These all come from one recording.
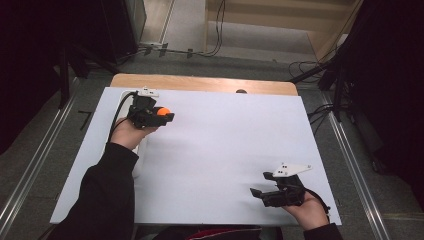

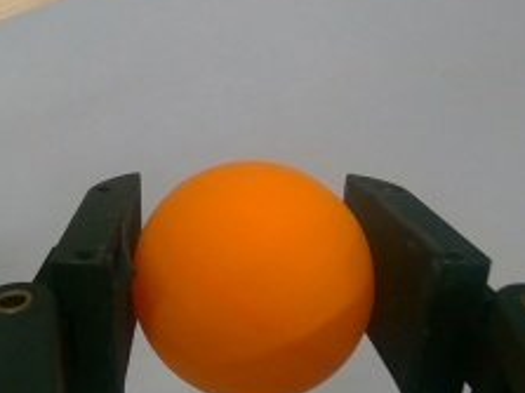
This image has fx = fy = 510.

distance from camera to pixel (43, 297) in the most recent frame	6.8 cm.
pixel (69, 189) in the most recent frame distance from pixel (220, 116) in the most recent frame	8.8 cm.
